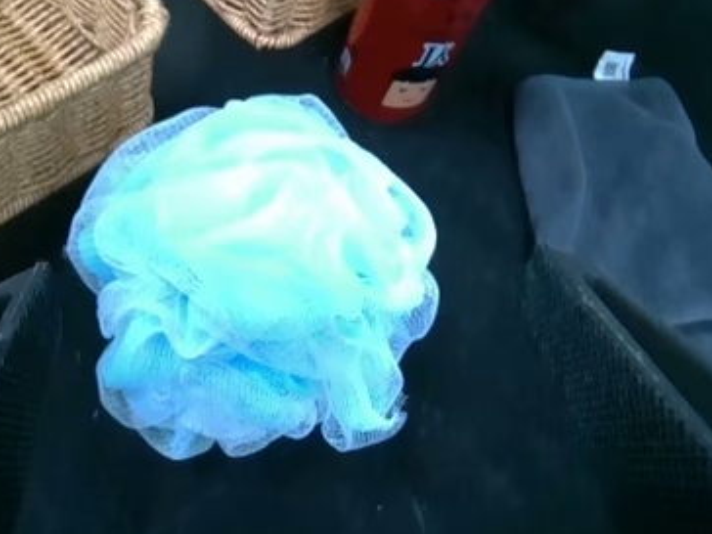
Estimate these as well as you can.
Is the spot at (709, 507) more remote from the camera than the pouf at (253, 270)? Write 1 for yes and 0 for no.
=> 0
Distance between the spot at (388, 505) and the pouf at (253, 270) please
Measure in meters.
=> Looks like 0.14 m.
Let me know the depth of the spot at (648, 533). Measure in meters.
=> Roughly 0.09 m from the viewpoint.
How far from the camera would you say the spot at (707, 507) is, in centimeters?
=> About 8 cm.
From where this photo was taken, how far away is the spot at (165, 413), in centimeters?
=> Around 22 cm.
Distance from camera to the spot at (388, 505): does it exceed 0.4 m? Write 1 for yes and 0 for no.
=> 0
